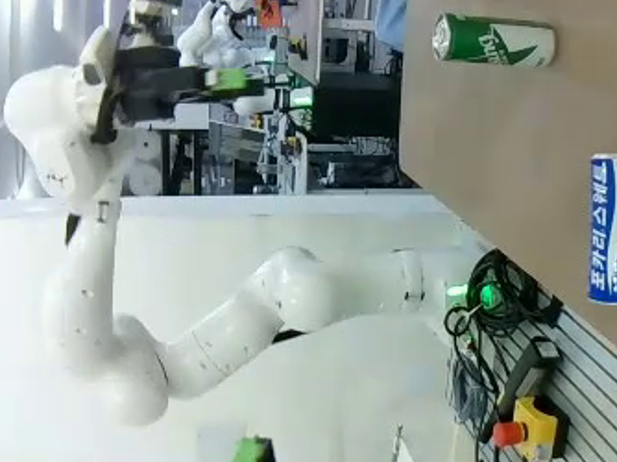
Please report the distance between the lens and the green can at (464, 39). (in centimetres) 71.2
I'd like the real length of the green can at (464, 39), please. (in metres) 0.140
